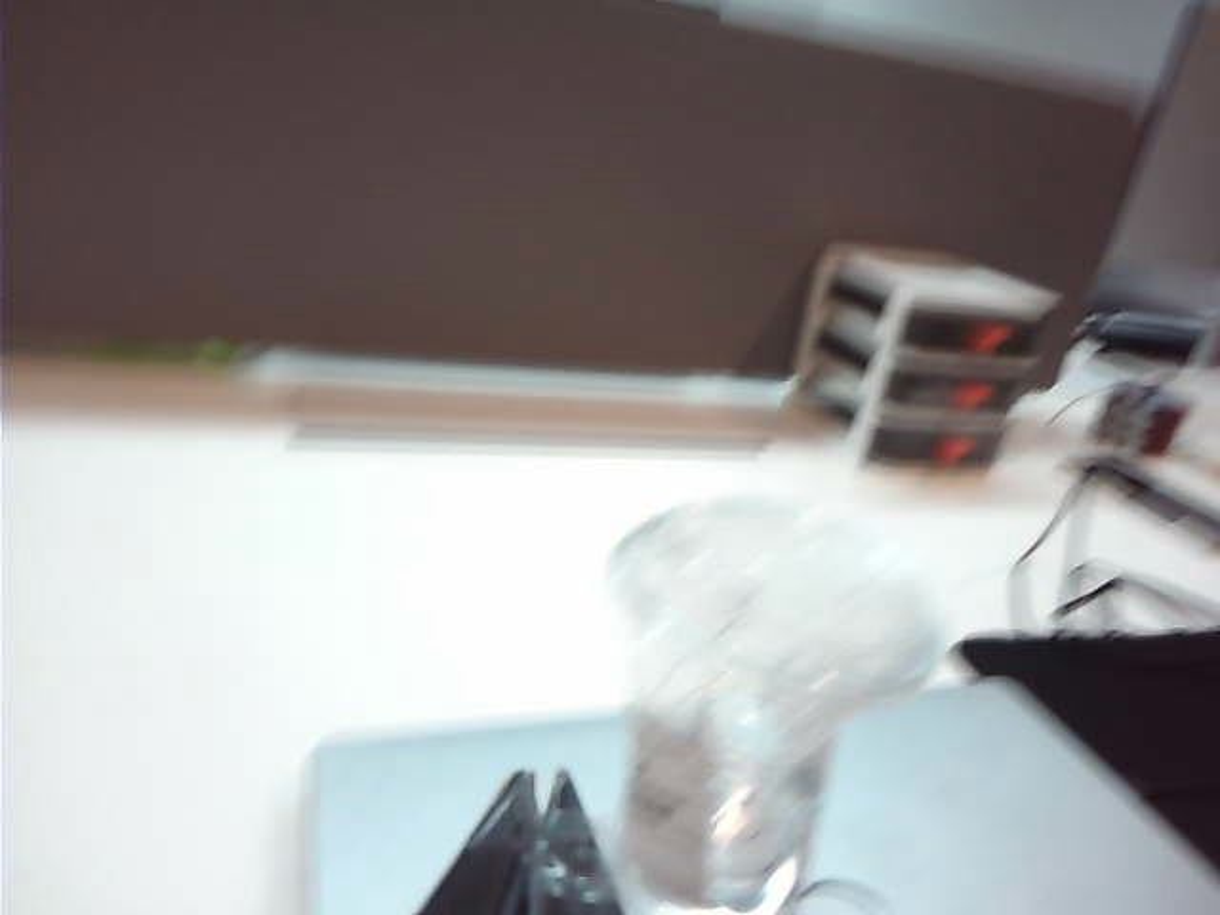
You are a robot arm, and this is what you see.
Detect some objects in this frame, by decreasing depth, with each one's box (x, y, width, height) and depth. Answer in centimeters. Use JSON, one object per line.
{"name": "white drawer organizer", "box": [795, 244, 263, 221], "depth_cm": 68.4}
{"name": "black fabric", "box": [959, 629, 261, 240], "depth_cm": 44.9}
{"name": "light blue board", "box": [309, 717, 314, 198], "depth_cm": 29.3}

